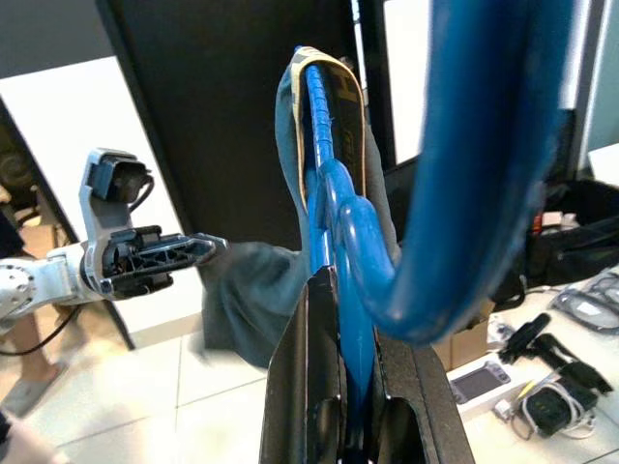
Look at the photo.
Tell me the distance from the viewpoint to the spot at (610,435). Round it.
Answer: 88 centimeters.
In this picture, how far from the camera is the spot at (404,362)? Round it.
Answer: 7 centimeters.
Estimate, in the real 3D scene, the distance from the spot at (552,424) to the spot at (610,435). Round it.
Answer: 12 centimeters.
